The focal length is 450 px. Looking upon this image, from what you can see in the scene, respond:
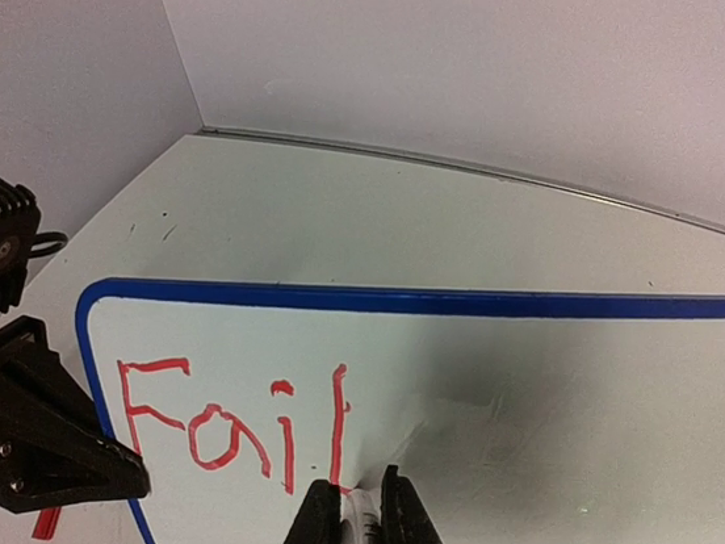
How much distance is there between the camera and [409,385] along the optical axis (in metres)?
0.12

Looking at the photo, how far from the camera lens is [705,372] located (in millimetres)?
101

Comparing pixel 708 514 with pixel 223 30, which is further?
pixel 223 30

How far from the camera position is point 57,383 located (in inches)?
6.38

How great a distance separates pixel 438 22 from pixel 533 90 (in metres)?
0.12

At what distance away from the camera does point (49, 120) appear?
444 mm

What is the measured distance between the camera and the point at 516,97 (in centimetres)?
43.1

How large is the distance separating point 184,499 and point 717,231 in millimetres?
533

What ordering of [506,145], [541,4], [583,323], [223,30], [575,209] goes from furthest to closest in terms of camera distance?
[223,30] → [506,145] → [575,209] → [541,4] → [583,323]

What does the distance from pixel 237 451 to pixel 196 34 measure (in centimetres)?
60.5

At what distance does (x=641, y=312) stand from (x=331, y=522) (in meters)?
0.09

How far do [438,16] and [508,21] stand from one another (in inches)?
2.87

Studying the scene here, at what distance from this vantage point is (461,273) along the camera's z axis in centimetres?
38.3

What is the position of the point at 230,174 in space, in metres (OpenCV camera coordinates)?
(-0.165, -0.122, 0.542)

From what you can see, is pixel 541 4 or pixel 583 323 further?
pixel 541 4

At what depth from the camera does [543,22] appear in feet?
1.18

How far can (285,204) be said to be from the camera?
48.3 centimetres

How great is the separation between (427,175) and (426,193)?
32 millimetres

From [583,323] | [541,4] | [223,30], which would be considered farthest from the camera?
[223,30]

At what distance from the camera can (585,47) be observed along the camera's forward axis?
357mm

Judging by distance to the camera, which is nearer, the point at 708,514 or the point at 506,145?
the point at 708,514

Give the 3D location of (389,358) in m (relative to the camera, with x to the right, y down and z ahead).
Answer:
(0.007, 0.023, 0.119)

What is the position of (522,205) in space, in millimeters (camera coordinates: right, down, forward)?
(160, -66, 431)
